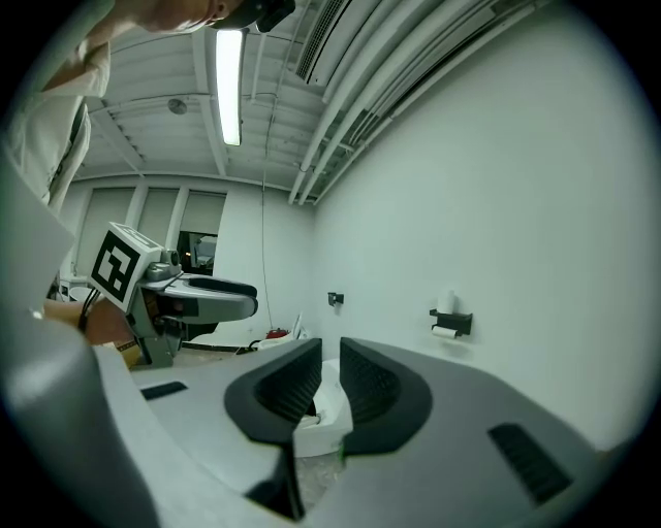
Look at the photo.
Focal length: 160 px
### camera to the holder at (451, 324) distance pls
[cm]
51.8 cm

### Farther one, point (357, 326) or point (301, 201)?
Point (301, 201)

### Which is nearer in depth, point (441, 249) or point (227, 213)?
Point (441, 249)

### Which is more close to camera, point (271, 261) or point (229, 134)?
Point (229, 134)

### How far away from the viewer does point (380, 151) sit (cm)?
114.6 cm

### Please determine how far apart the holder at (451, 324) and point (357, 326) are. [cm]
80.7 cm

